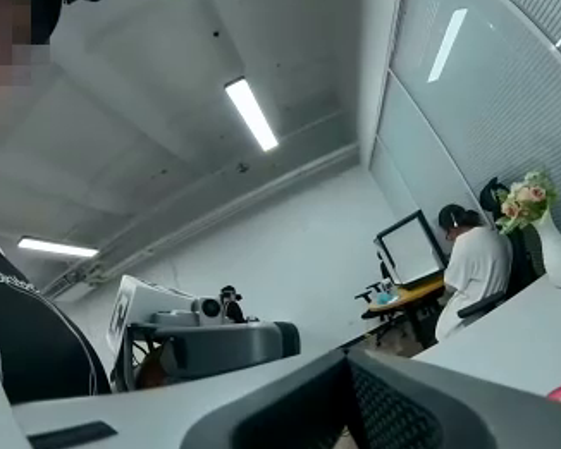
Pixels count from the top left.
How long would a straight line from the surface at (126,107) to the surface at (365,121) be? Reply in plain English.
Best guess: 291 centimetres.
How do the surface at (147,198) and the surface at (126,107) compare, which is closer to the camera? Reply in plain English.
The closer one is the surface at (126,107).
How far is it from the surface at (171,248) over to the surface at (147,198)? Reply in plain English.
They're about 98 centimetres apart.
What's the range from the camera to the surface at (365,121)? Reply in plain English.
It's 296 centimetres away.
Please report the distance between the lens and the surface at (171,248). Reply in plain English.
Depth: 486 centimetres.
